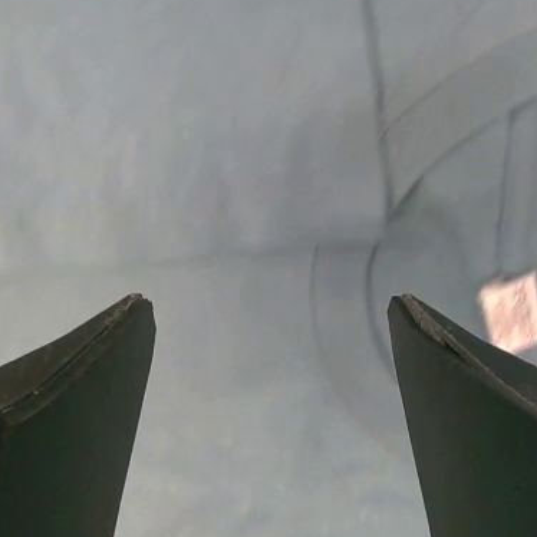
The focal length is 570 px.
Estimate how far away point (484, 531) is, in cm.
8.5
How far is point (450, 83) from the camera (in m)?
0.20
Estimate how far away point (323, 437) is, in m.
0.24
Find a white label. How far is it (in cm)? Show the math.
Location: (513, 306)
Endpoints: (506, 281), (523, 350)
Size in pixels = √((523 − 506)² + (350 − 281)²) = 71 px
Real size ≈ 2.7 cm
Distance from the camera = focal length × real size / size in pixels = 570 × 2.7 / 71 = 21.7 cm
